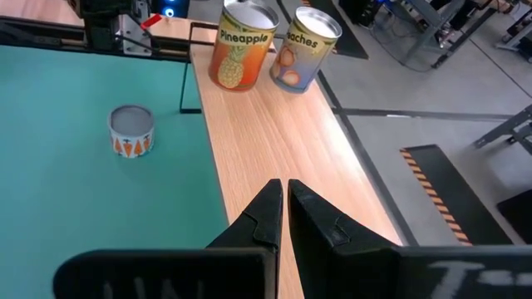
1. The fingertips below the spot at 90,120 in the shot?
yes
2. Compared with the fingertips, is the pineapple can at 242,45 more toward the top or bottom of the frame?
top
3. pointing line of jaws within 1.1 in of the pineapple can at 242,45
no
